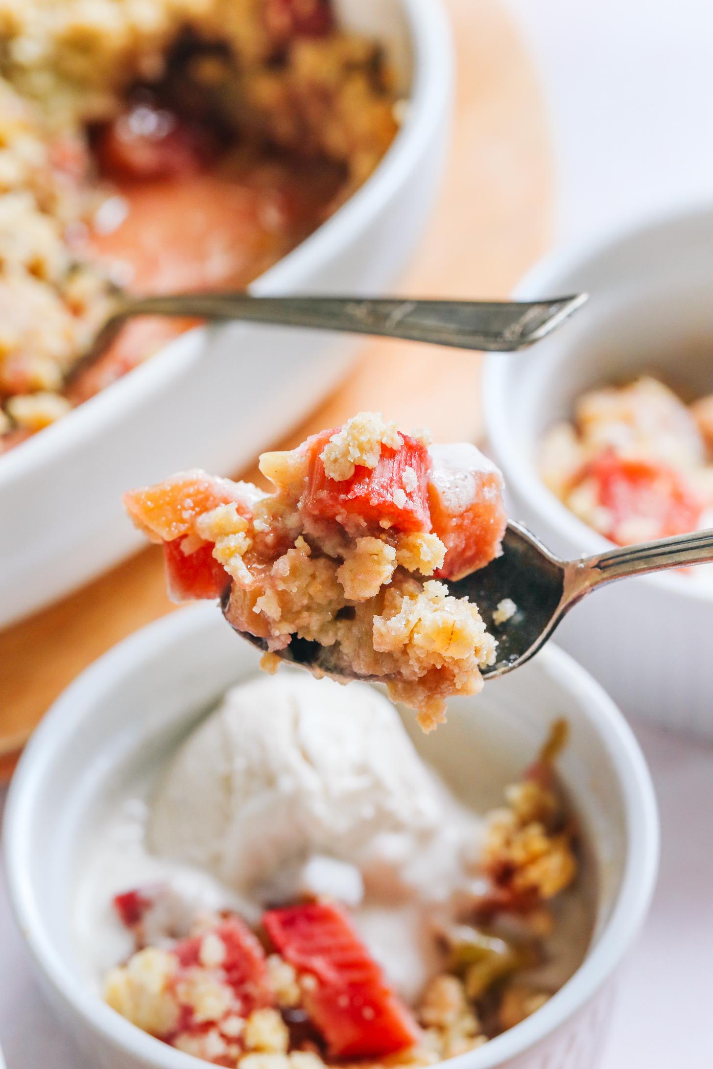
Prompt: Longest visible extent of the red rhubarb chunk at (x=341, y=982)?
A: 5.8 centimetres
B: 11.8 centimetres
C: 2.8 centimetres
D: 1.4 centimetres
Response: C

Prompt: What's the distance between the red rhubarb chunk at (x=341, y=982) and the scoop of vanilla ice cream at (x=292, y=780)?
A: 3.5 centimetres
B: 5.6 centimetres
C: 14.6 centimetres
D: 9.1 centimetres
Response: A

